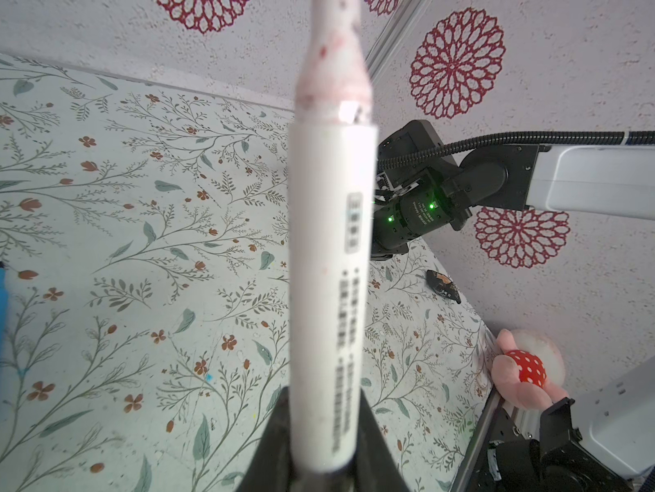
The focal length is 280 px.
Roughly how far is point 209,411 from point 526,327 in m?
0.67

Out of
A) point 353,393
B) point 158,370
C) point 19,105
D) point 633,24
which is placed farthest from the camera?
point 633,24

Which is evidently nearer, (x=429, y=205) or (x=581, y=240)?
(x=429, y=205)

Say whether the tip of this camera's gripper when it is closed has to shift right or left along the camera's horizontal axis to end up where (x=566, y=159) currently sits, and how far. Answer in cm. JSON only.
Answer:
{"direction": "right", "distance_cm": 21.6}

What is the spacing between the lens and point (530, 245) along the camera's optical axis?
598mm

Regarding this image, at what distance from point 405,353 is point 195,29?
2.054 ft

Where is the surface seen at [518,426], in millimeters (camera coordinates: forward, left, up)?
(486, -333, -293)

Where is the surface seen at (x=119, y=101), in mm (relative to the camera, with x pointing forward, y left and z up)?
(398, 305, 199)

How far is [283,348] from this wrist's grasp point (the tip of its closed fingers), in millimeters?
253

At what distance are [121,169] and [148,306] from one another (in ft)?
0.58

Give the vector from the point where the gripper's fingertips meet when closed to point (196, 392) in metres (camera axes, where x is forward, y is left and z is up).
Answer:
(0.167, 0.122, -0.080)

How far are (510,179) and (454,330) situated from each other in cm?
36.2

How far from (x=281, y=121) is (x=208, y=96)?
0.514 ft

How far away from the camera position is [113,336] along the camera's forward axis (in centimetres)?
24.9

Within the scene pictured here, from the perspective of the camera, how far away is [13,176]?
0.27 metres

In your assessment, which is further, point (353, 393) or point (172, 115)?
point (172, 115)

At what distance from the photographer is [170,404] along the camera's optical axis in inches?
9.66

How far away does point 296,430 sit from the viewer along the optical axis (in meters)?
0.06

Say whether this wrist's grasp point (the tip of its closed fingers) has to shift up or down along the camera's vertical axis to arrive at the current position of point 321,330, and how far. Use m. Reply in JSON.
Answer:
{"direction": "up", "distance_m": 0.034}

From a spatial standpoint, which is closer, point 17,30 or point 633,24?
point 17,30

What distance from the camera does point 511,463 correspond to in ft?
1.26

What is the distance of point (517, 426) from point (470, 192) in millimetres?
435

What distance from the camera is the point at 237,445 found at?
25.7 centimetres

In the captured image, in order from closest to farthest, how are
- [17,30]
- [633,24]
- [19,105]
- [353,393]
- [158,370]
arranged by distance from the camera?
[353,393], [158,370], [19,105], [17,30], [633,24]

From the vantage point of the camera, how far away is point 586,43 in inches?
19.32

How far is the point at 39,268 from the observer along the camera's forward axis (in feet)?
0.80

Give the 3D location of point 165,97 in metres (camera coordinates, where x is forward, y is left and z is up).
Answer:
(0.457, 0.272, 0.233)
